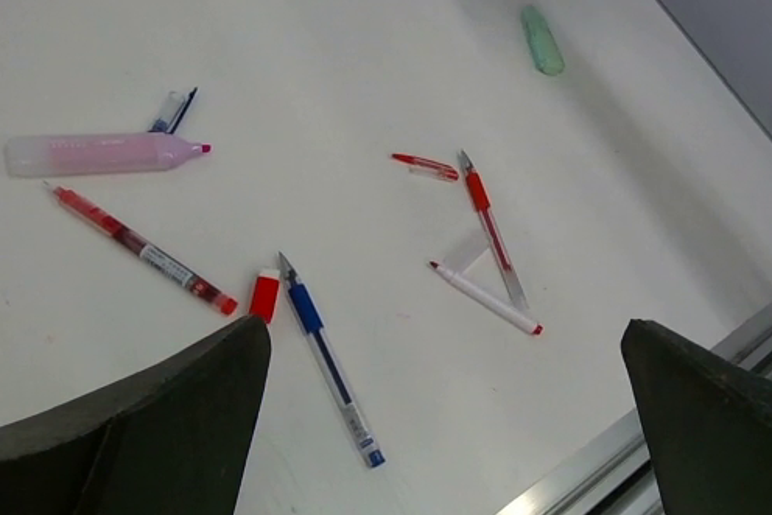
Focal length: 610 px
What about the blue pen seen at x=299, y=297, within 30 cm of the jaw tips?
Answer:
Yes
